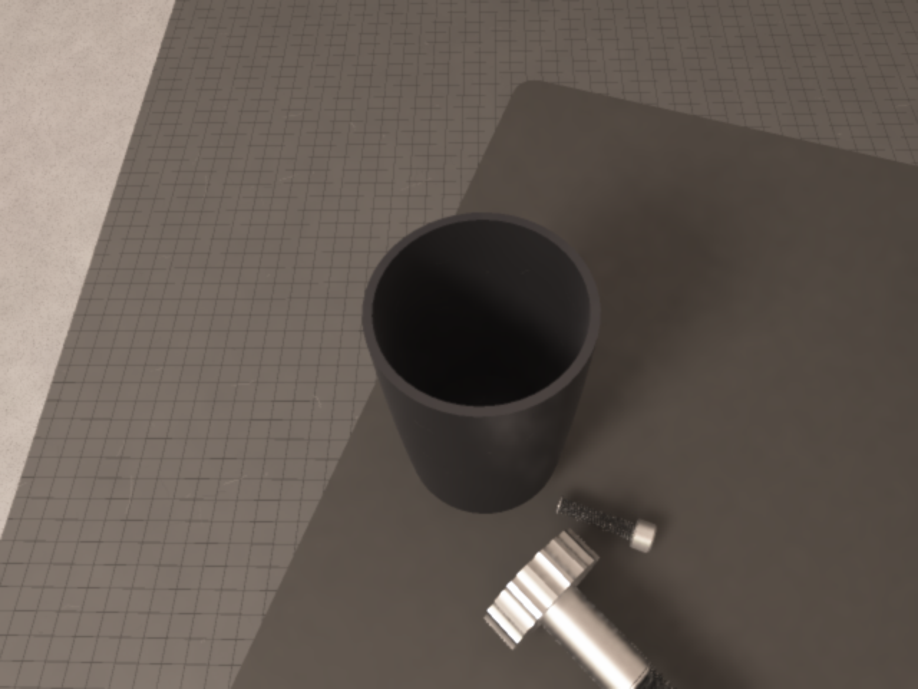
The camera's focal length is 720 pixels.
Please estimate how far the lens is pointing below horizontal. approx. 61 deg
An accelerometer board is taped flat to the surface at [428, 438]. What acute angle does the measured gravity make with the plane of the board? approx. 1 deg
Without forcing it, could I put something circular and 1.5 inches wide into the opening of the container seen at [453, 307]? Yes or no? yes
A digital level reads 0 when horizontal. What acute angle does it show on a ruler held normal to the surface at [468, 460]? approx. 1 deg
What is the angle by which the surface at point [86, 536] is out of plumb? approx. 90 deg
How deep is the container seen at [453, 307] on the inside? approx. 4.5 inches
